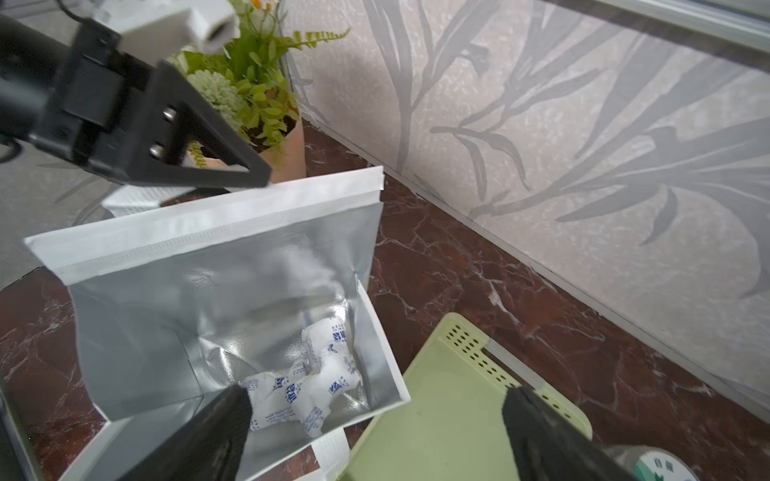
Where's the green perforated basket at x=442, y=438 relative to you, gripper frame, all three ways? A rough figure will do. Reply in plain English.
Roughly 0.09 metres to the right, 0.32 metres down and 0.17 metres forward.

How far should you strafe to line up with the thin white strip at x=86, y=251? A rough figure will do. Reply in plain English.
For the thin white strip at x=86, y=251: 0.18 metres to the left.

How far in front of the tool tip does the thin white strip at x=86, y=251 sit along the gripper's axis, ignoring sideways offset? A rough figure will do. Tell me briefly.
0.09 metres in the pointing direction.

